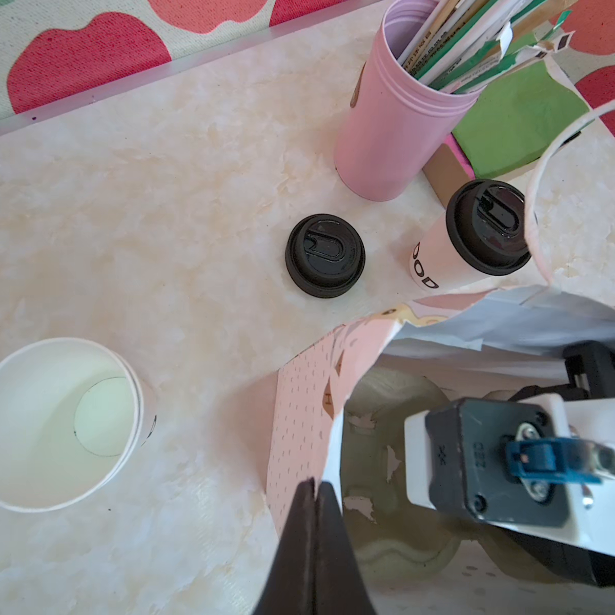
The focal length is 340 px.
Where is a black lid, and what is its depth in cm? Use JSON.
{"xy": [326, 250], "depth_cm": 37.2}
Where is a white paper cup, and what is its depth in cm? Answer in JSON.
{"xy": [63, 411], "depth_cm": 27.0}
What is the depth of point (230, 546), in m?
0.308
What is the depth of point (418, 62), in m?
0.320
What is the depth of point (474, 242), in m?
0.305
